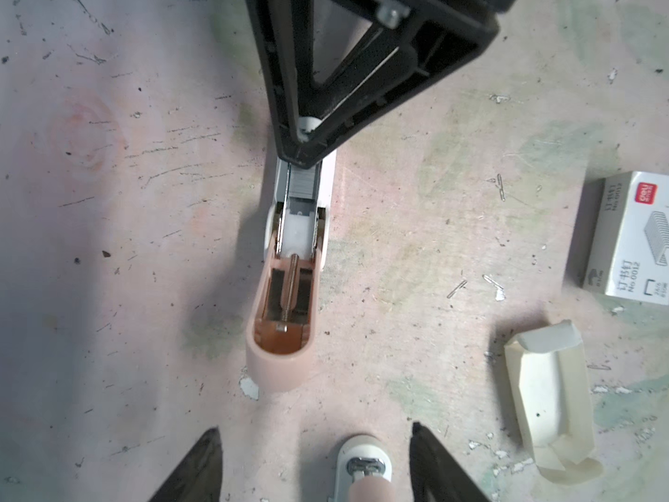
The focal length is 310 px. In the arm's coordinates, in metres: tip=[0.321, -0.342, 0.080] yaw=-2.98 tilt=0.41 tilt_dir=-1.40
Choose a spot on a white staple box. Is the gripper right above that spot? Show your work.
White staple box: pixel (635, 239)
Where the gripper would land: (312, 354)
Gap right in the picture ≈ 0.150 m
Gap up in the picture ≈ 0.056 m
Picture right, in the arm's axes = (cos(yaw), sin(yaw)) = (cos(-2.98), sin(-2.98)) = (-0.987, -0.161)
Picture up, in the arm's axes = (-sin(yaw), cos(yaw)) = (0.161, -0.987)
Move = gap right · picture right + gap up · picture up = 0.150 · (-0.987, -0.161) + 0.056 · (0.161, -0.987) = (-0.139, -0.079) m
Goal = tip + move = (0.321, -0.342) + (-0.139, -0.079) = (0.182, -0.421) m
Distance to move = √((-0.139)² + (-0.079)²) = 0.160 m
Lined up (within 0.02 m)? 0.160 ≥ 0.02, so no
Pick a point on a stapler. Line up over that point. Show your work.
Stapler: pixel (289, 274)
Where the gripper would land: (312, 354)
Gap right in the picture ≈ -0.009 m
Gap up in the picture ≈ 0.042 m
Picture right, in the arm's axes = (cos(yaw), sin(yaw)) = (cos(-2.98), sin(-2.98)) = (-0.987, -0.161)
Picture up, in the arm's axes = (-sin(yaw), cos(yaw)) = (0.161, -0.987)
Move = gap right · picture right + gap up · picture up = -0.009 · (-0.987, -0.161) + 0.042 · (0.161, -0.987) = (0.016, -0.040) m
Goal = tip + move = (0.321, -0.342) + (0.016, -0.040) = (0.337, -0.382) m
Distance to move = √(0.016² + (-0.040)²) = 0.043 m
Lined up to begin with (within 0.02 m)? 0.043 ≥ 0.02, so no
